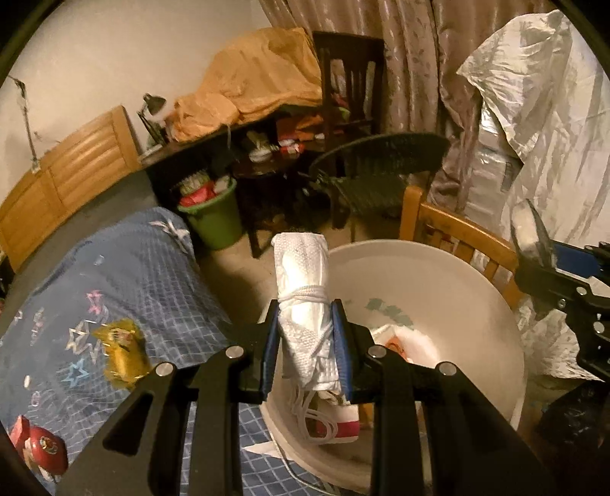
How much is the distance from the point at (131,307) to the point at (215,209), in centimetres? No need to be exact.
88
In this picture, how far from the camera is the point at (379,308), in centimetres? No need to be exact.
33
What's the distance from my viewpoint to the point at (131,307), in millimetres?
273
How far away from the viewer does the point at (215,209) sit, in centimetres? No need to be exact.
108
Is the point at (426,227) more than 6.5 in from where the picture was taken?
yes
